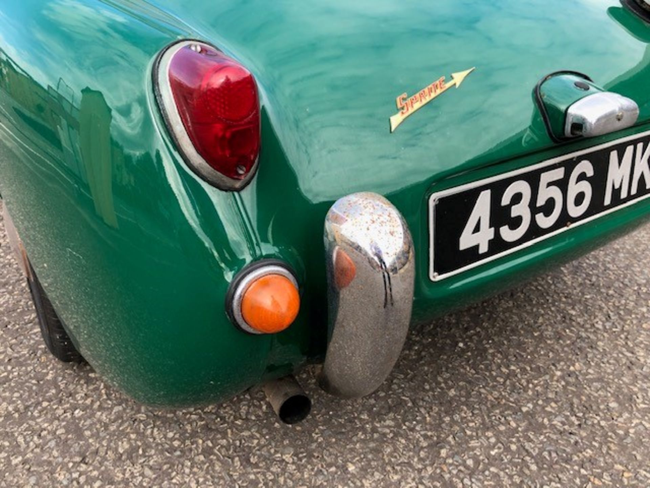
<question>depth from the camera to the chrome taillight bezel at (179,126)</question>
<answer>99.2 cm</answer>
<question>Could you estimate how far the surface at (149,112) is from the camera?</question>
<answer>99.7 cm</answer>
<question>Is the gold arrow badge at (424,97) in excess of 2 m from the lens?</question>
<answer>no</answer>
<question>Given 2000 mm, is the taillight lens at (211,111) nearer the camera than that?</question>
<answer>yes</answer>
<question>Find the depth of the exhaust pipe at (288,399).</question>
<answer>119.7 cm</answer>
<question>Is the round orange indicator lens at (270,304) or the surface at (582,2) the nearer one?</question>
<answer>the round orange indicator lens at (270,304)</answer>
